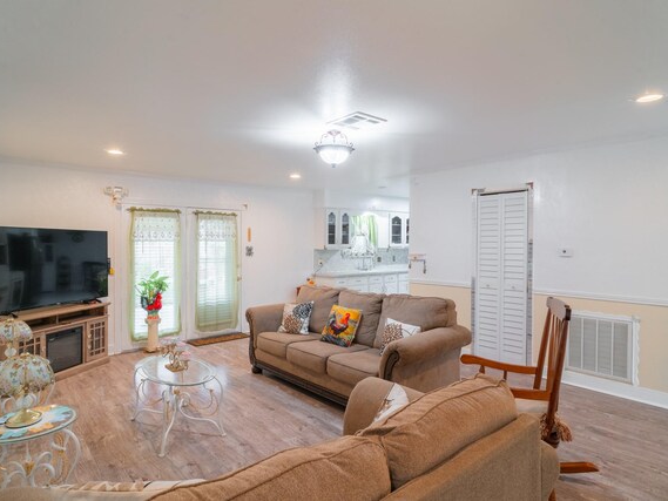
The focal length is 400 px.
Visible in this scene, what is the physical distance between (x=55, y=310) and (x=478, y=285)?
4.79 metres

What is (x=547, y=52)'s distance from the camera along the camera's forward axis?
202cm

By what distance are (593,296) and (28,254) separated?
575cm

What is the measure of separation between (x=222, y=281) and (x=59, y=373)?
2.47m

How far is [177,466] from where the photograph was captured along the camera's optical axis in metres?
2.60

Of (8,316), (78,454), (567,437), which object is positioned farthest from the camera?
(8,316)

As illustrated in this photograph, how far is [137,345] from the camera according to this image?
5.40 m

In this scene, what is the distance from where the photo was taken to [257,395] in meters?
3.76

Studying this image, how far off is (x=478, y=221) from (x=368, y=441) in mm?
4214

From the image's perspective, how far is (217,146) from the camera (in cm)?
394

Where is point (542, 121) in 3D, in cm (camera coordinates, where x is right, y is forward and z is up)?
(167, 320, 103)

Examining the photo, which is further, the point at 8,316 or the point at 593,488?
the point at 8,316

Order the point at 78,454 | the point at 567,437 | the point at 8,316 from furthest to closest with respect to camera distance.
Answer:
the point at 8,316, the point at 567,437, the point at 78,454

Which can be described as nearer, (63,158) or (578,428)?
(578,428)

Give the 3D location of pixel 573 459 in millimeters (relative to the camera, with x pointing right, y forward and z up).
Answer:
(1602, 2682, -1398)

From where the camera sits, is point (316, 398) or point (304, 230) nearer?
point (316, 398)

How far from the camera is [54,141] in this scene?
3.73 m

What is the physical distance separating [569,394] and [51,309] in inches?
213

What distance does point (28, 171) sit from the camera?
4.55 meters

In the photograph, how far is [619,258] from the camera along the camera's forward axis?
3.84 metres

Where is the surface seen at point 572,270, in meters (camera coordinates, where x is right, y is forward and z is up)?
(2.45, 4.13, -0.21)

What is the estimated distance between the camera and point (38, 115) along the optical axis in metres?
3.00

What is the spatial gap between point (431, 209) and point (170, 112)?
350 cm
